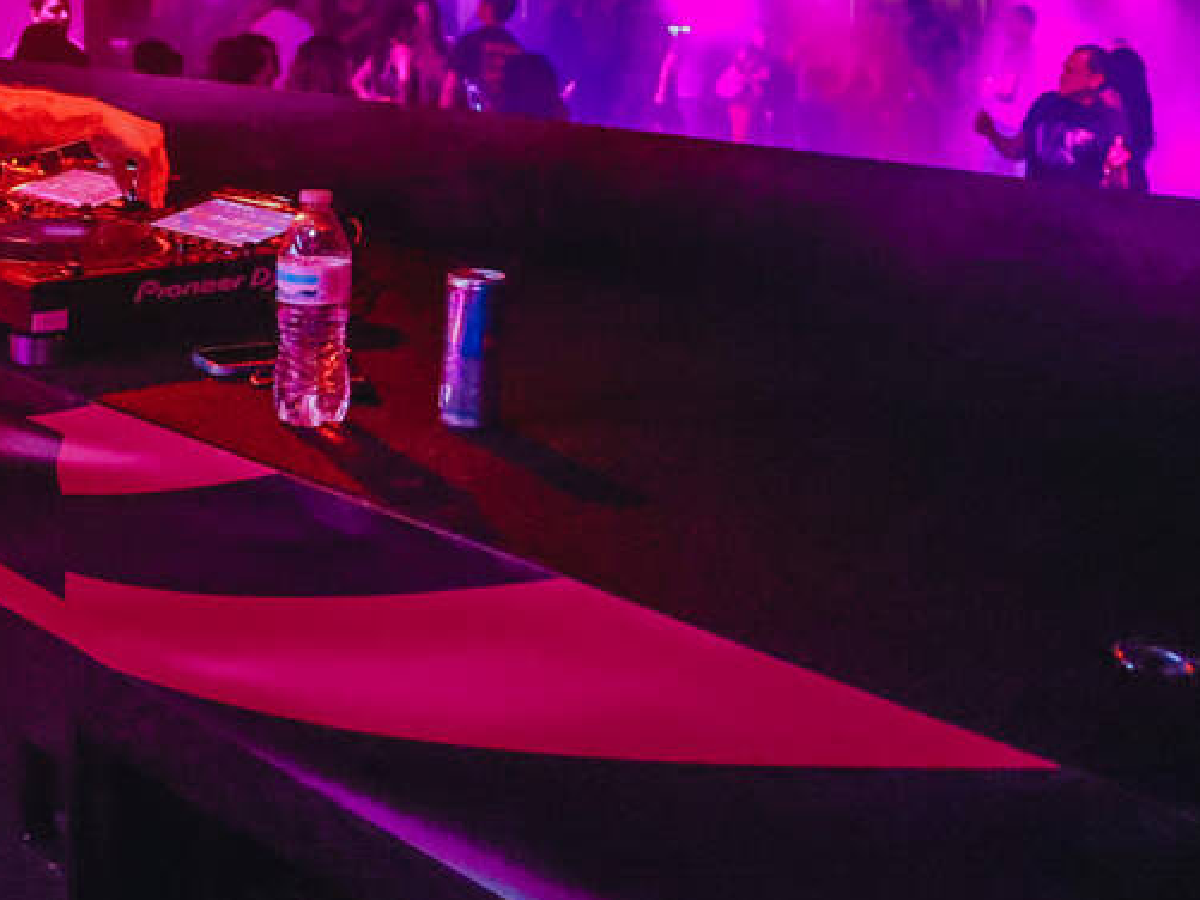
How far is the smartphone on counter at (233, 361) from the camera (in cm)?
213.5
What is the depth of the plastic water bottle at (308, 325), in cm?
196.1
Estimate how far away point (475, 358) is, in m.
1.878
